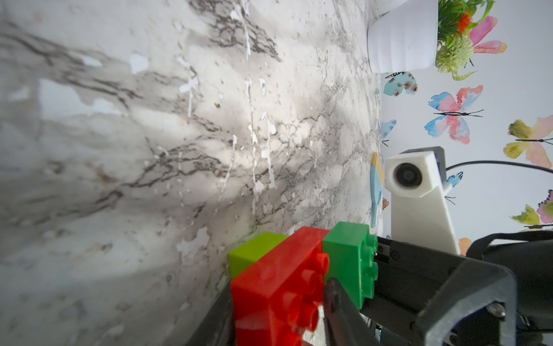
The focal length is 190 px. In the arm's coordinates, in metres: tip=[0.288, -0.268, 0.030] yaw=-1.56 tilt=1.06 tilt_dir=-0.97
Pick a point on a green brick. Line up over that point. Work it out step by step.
Green brick: at (244, 255)
Spot straight below the gripper: (248, 275)
Offset right in the image ≈ -0.012 m
Offset up in the image ≈ 0.015 m
Image right, in the arm's axes = (cos(yaw), sin(yaw)) = (cos(-1.56), sin(-1.56)) = (0.011, -1.000)
Image up, in the arm's axes = (-sin(yaw), cos(yaw)) = (1.000, 0.011)
Move = offset right · image right + offset up · image up = -0.012 · (0.011, -1.000) + 0.015 · (1.000, 0.011) = (0.015, 0.012) m
Target = tip + move = (0.288, -0.268) + (0.015, 0.012) = (0.303, -0.256) m
Length of the move = √(0.015² + 0.012²) = 0.019 m
Lined up before moving (within 0.02 m)? 0.019 < 0.02, so yes
